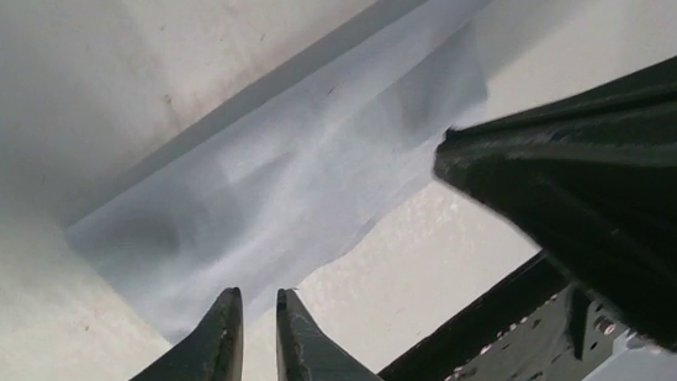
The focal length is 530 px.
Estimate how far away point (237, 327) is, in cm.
11.7
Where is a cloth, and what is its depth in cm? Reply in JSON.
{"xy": [263, 204], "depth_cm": 16.1}
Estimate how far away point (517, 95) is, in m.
0.194
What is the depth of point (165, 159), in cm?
13.9
